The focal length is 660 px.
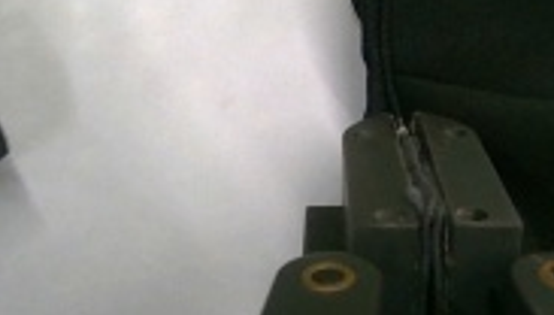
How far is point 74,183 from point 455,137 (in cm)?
7.2

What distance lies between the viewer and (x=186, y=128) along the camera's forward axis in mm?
128

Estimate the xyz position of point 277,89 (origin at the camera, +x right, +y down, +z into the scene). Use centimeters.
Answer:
(0.0, -1.3, 13.0)

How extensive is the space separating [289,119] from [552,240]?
53 mm

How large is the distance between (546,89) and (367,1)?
0.04m

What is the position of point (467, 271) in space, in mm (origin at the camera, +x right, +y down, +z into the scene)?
(21, 12, 70)

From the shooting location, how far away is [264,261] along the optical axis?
4.56 inches

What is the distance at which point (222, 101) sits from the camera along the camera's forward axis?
13.0 cm

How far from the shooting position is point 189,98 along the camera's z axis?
5.15 inches

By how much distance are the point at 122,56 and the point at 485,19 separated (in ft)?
0.24

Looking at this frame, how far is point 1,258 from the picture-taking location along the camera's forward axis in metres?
0.12

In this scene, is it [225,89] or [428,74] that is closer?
[428,74]

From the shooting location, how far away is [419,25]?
4.41 inches

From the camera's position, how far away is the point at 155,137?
128 millimetres

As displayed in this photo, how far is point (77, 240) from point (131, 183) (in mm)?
14

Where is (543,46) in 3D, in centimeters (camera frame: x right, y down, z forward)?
(4.7, -1.9, 11.0)

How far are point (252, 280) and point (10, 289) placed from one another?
42 millimetres

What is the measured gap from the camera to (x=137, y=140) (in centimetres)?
12.8

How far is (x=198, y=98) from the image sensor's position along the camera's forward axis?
131 millimetres
